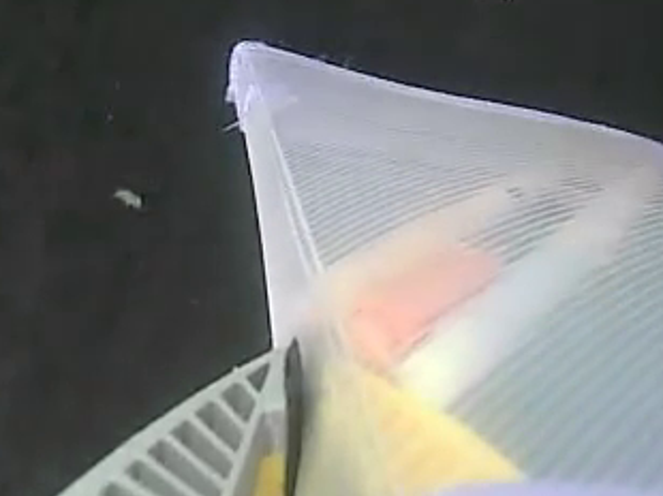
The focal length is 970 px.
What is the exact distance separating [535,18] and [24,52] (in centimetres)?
14.7

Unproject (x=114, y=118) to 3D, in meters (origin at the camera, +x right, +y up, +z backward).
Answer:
(-0.061, 0.037, -0.281)

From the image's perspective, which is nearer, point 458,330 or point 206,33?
point 458,330

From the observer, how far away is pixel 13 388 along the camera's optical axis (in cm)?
28.6

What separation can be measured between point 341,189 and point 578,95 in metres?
0.095

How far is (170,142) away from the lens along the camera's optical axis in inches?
11.10

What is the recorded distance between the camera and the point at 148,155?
0.926 feet

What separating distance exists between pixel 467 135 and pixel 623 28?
64 mm

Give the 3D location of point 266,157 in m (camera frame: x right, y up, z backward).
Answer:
(-0.016, 0.022, -0.238)

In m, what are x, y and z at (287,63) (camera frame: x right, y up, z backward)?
(-0.012, 0.052, -0.276)

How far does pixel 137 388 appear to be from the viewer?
11.29 inches

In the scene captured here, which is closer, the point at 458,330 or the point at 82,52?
the point at 458,330

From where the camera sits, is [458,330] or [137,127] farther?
[137,127]

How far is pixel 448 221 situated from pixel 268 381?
113 mm

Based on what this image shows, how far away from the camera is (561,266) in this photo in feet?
0.736

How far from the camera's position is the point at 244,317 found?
286 millimetres

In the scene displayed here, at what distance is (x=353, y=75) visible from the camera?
10.94 inches

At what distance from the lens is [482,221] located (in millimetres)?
234

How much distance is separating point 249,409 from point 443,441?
1.11 inches

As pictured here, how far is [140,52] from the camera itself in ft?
0.918

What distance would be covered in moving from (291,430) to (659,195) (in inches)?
6.78
